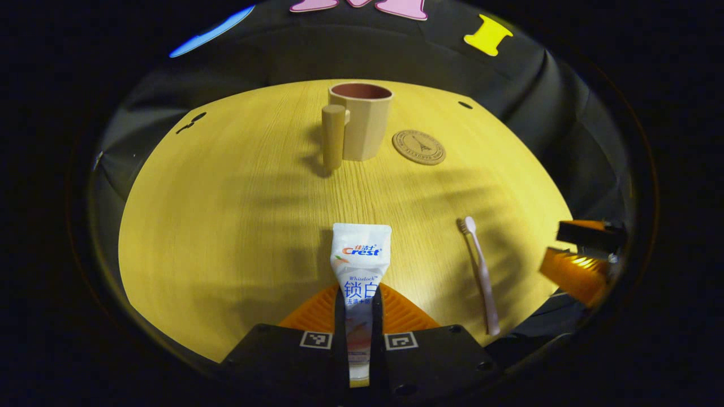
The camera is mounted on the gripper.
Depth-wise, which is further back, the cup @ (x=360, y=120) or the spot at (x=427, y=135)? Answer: The spot at (x=427, y=135)
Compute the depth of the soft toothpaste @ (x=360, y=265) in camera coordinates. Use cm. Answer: Approx. 13 cm
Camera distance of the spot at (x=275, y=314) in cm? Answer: Approx. 14 cm
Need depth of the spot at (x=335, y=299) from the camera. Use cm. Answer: Approx. 11 cm
